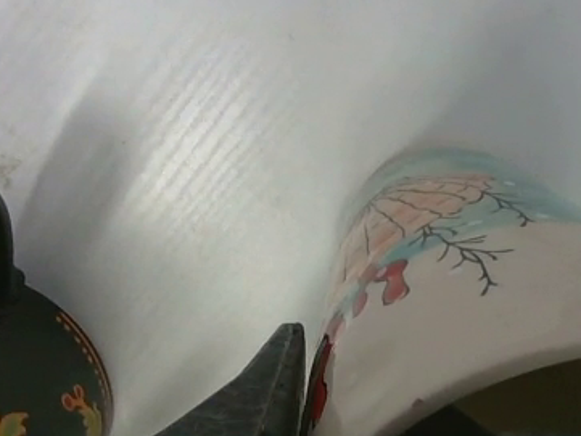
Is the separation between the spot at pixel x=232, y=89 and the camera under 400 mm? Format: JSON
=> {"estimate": true}
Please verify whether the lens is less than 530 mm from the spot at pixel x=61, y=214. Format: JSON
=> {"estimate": true}
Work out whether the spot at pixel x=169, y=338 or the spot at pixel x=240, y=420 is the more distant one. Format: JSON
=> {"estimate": "spot at pixel x=169, y=338"}
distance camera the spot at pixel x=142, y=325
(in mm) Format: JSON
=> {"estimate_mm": 232}
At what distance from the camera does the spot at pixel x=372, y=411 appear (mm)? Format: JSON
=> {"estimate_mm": 87}
